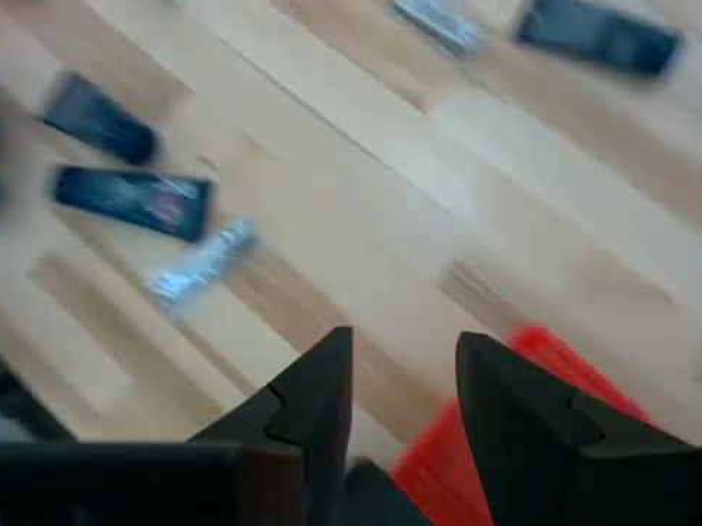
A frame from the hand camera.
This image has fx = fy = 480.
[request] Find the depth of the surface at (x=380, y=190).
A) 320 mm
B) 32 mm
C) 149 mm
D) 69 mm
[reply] A
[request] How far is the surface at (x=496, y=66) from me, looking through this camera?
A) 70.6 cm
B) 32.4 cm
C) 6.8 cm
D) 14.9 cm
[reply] B
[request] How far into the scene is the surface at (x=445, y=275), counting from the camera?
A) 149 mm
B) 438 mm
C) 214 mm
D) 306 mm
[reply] D
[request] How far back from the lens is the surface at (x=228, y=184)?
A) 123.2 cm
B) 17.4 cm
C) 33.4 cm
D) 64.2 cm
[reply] C
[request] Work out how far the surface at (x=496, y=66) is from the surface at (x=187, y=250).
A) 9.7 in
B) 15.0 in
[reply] A
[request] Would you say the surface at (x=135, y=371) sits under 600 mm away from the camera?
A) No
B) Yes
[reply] B
